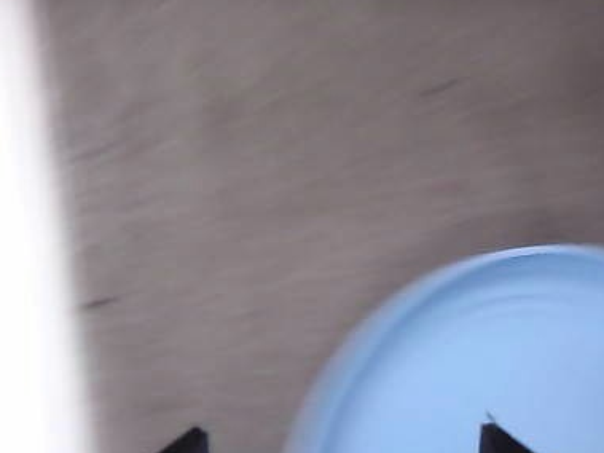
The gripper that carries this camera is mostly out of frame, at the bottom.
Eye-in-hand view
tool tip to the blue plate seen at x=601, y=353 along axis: 13.7 cm
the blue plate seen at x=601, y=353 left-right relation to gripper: Right
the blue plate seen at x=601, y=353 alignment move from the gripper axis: 9.6 cm right, then 5.1 cm down
